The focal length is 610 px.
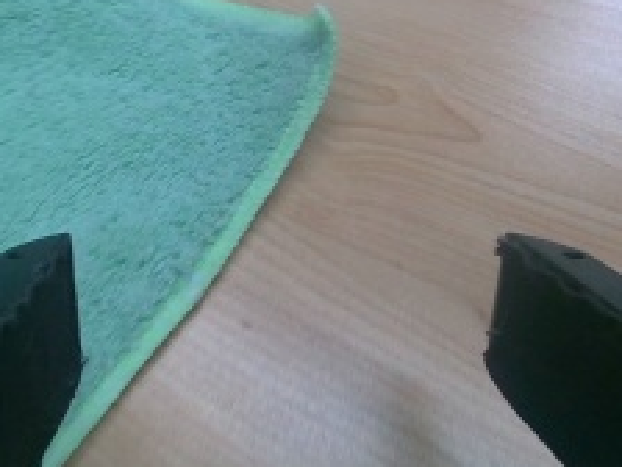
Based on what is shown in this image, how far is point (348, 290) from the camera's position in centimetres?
14.8

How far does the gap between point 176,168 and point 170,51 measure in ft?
0.148

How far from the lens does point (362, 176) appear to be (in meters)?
0.165

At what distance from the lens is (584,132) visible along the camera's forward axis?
17.9 cm

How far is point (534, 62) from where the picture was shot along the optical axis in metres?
0.191

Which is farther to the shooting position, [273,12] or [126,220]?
[273,12]

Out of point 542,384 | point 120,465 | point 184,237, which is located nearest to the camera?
point 542,384

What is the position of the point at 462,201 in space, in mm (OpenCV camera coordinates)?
(39, -8, 164)

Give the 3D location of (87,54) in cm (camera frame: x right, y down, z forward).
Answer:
(-7.0, -5.6, 18.1)

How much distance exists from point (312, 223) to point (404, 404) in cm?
4.9

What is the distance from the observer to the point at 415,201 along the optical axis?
0.534 ft

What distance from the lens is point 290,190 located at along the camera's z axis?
0.161 metres

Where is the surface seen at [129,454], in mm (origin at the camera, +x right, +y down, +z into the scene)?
(-39, 47, 124)

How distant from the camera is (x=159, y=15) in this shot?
19.2cm

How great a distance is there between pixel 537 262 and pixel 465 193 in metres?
0.075

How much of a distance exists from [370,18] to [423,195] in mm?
68

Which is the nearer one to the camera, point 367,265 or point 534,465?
point 534,465

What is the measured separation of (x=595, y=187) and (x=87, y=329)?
13.5 centimetres

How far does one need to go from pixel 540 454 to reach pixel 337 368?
0.045m

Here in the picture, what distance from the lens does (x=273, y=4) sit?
197mm

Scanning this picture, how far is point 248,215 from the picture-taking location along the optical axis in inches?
6.14

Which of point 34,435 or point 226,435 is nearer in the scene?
point 34,435

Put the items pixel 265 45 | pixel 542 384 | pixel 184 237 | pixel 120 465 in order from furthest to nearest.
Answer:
pixel 265 45 > pixel 184 237 > pixel 120 465 > pixel 542 384
